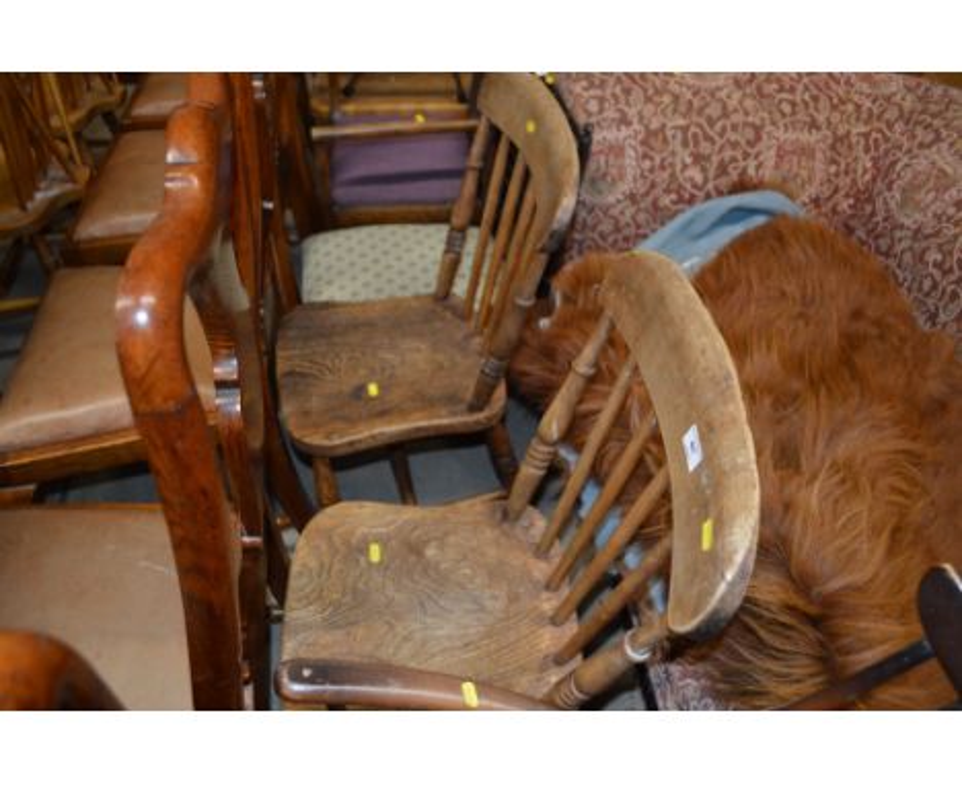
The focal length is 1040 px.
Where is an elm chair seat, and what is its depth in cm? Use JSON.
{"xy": [426, 592], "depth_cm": 118.6}
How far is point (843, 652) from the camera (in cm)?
112.4
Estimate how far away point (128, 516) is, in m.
1.145
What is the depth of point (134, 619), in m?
1.063
